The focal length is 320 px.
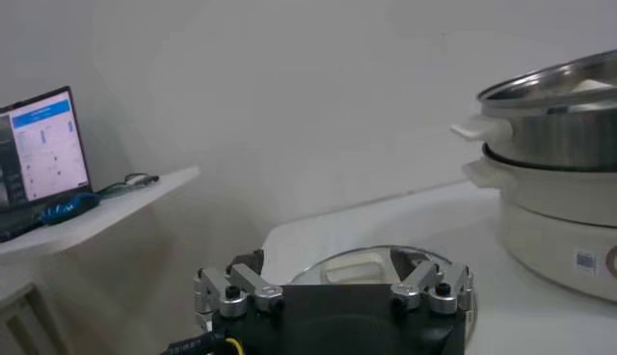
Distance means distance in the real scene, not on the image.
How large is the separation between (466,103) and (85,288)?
1.16 m

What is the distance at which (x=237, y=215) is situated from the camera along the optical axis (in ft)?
2.68

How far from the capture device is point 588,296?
13.10 inches

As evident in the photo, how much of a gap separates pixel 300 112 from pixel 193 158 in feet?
0.96

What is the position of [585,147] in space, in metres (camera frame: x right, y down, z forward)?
(0.243, -0.030, 0.278)

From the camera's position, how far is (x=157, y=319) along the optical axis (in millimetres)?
942

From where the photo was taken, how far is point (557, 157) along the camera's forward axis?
0.988 ft

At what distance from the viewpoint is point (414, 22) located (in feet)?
2.13

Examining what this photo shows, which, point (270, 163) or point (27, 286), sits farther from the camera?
point (27, 286)

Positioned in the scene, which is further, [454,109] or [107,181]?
[107,181]

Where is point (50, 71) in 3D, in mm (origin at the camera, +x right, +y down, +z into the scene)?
(-645, -268, 774)

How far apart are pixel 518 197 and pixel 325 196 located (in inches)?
18.12

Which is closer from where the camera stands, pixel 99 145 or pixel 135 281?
pixel 99 145

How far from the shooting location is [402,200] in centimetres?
72.2

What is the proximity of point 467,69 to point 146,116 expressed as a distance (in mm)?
747

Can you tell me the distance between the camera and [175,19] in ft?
2.31

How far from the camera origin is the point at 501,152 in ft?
1.21
